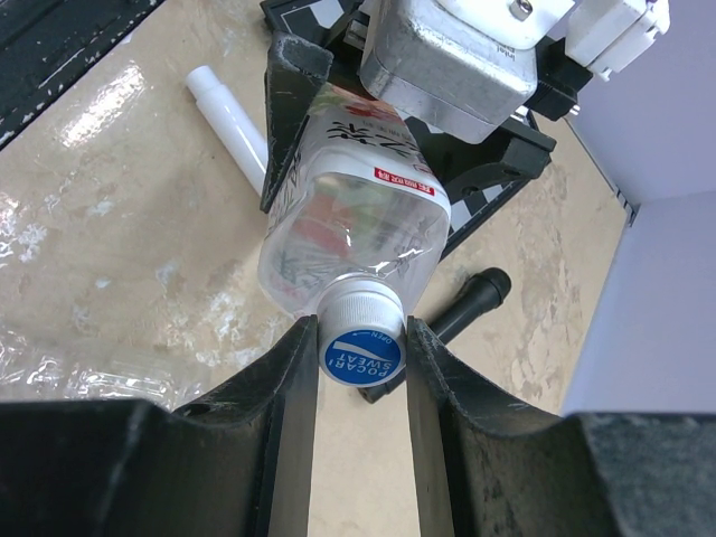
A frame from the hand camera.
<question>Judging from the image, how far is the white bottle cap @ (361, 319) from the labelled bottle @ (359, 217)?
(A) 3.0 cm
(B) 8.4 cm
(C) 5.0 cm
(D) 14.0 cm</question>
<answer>(C)</answer>
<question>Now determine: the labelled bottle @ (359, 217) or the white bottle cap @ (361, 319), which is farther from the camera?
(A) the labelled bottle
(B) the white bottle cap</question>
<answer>(A)</answer>
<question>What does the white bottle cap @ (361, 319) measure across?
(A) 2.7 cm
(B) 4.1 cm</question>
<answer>(A)</answer>
